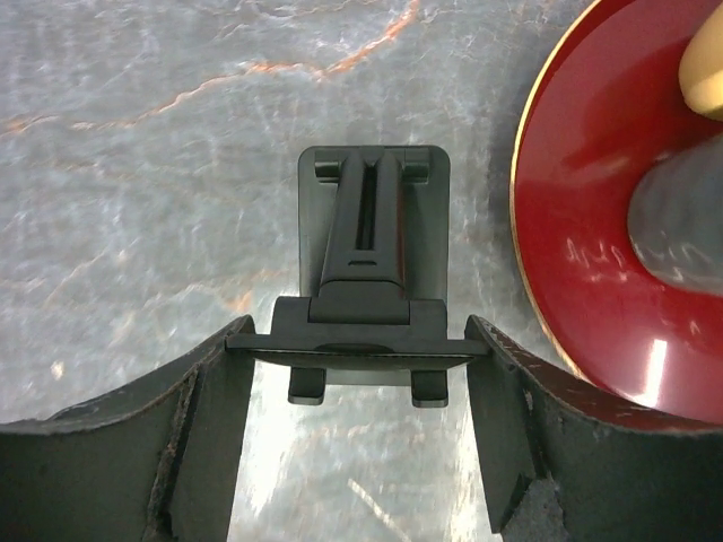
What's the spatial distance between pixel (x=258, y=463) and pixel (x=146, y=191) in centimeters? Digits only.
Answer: 18.7
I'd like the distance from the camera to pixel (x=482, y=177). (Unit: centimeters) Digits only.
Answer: 27.6
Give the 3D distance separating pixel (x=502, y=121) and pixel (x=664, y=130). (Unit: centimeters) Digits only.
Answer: 10.0
